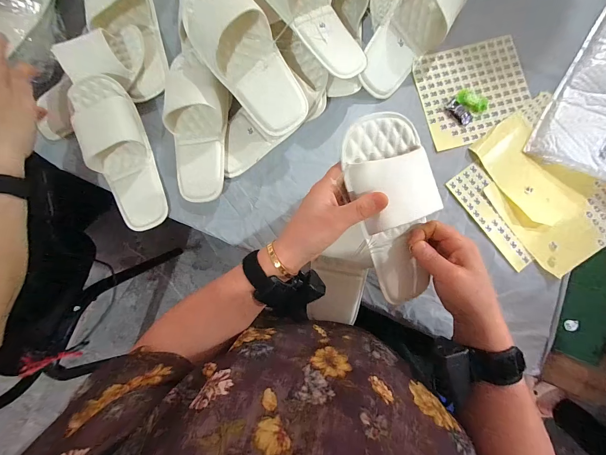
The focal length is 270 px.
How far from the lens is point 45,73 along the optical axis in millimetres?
470

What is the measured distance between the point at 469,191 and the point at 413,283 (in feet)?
0.627

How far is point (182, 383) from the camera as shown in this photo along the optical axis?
26.2 centimetres

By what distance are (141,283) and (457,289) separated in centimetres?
118.1

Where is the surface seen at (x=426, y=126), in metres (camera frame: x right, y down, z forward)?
(0.196, -0.160, 0.436)

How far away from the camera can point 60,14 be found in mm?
482

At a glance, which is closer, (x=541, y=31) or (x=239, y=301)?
(x=239, y=301)

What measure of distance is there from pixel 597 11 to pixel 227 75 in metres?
0.599

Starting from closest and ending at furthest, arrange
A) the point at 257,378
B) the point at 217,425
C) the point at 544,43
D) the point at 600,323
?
the point at 217,425 → the point at 257,378 → the point at 600,323 → the point at 544,43

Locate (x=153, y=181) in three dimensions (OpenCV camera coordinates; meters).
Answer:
(-0.247, -0.075, 0.453)

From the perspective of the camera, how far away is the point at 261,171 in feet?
1.442

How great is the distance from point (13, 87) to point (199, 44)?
0.853 feet

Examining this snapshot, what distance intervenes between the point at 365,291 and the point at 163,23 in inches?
22.17

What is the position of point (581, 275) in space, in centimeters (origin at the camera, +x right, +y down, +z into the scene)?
(41.9, 7.2, 41.2)

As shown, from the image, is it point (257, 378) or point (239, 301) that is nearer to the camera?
point (257, 378)

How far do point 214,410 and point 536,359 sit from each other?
0.459m

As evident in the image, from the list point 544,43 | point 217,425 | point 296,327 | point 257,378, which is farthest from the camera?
point 544,43

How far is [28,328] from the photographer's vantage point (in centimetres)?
60.8

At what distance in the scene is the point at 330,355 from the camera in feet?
0.968

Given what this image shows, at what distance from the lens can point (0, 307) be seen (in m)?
0.367

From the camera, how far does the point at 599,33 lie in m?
0.429

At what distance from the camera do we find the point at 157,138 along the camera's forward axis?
17.77 inches

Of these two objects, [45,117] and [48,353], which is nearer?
[45,117]
